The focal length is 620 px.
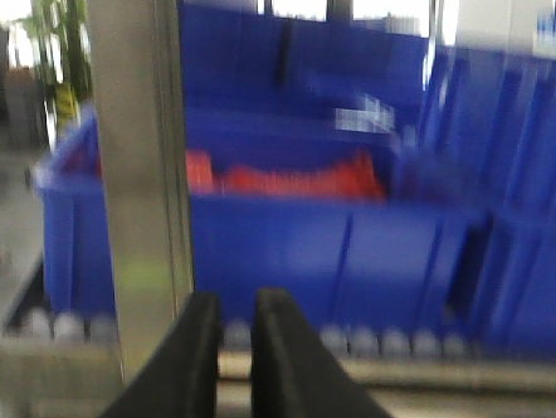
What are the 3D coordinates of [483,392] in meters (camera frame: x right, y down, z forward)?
(0.208, 0.186, 0.663)

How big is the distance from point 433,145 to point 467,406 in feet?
1.168

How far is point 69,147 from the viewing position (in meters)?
0.676

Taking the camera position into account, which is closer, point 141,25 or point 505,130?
point 141,25

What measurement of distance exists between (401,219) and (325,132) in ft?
1.045

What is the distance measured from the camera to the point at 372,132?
96.2 cm

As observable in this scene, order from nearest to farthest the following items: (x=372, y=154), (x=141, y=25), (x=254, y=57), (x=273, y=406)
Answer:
1. (x=273, y=406)
2. (x=141, y=25)
3. (x=372, y=154)
4. (x=254, y=57)

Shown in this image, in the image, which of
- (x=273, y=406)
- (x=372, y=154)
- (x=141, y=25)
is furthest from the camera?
(x=372, y=154)

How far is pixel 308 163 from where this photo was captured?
37.91 inches

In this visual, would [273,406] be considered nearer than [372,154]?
Yes

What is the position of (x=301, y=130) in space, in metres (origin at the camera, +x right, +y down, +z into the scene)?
(0.035, -0.119, 0.936)

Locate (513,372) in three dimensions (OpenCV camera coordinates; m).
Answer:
(0.238, 0.164, 0.660)

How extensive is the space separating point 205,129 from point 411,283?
391 millimetres

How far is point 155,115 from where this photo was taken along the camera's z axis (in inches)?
18.03

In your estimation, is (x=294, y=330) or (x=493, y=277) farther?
(x=493, y=277)

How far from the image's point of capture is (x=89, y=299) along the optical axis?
0.655m

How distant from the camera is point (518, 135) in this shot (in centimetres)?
65.6

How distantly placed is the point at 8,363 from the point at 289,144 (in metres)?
0.520

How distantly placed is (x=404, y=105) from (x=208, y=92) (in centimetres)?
36.7

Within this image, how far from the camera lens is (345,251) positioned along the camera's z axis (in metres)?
0.678

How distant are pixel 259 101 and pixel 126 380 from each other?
726 mm

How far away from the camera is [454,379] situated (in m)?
0.654

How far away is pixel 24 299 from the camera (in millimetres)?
650
